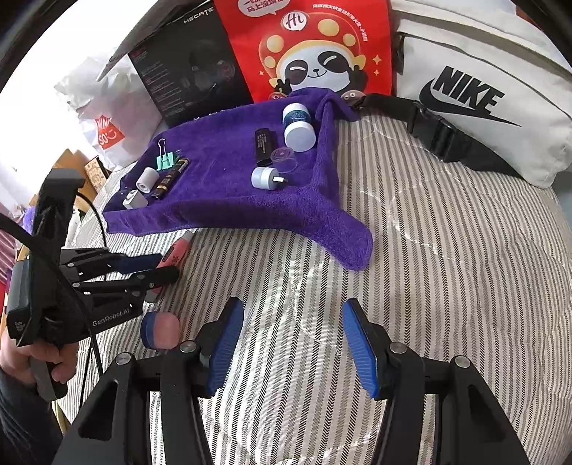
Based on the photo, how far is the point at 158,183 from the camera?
317mm

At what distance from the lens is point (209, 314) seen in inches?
7.01

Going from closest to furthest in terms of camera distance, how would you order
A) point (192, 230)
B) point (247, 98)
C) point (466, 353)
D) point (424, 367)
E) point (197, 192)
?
point (424, 367) → point (466, 353) → point (192, 230) → point (197, 192) → point (247, 98)

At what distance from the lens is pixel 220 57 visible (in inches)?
10.99

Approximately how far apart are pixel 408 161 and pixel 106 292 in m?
0.312

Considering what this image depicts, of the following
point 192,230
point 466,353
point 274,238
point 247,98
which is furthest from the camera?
point 247,98

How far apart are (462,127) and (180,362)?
34.2 cm

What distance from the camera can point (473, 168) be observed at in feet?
0.623

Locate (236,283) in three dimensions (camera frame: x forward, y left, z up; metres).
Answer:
(0.190, 0.043, -0.043)

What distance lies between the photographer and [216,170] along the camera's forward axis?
0.285 meters

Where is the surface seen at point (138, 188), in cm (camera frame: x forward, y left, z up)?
(31.1, 24.0, 7.5)

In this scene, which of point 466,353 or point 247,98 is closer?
point 466,353

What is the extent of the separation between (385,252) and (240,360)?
140 mm

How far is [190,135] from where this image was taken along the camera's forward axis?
1.176ft

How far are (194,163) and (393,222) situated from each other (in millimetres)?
285

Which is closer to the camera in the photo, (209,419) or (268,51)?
(209,419)

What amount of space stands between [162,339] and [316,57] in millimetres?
377

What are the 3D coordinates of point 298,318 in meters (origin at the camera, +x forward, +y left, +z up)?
(0.158, -0.009, -0.063)

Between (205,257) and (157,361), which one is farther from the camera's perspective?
(205,257)

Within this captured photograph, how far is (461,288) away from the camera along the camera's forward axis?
0.133m

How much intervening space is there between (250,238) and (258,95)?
256 mm

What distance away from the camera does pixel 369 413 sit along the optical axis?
0.345 feet

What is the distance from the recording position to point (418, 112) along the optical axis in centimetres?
20.9
